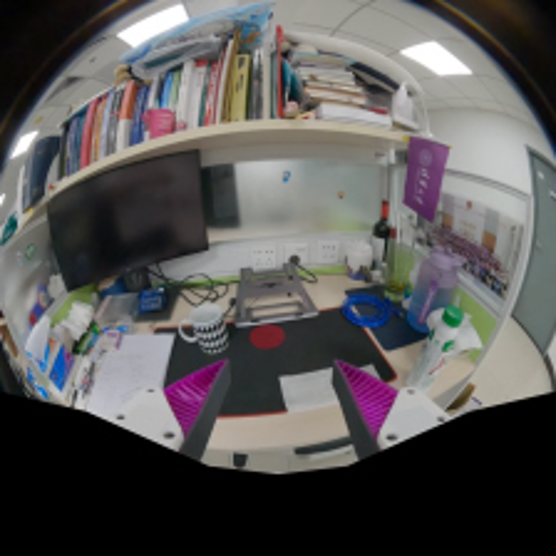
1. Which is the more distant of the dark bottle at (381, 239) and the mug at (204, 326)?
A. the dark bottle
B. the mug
A
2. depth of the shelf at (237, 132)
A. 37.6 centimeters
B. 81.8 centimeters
A
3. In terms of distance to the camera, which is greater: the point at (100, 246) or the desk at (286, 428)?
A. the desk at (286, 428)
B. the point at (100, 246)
B
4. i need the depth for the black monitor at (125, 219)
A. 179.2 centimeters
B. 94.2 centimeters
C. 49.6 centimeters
C
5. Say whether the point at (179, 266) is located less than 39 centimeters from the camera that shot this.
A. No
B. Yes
A
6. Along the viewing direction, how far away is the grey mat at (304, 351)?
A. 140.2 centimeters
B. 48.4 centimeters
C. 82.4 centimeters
B
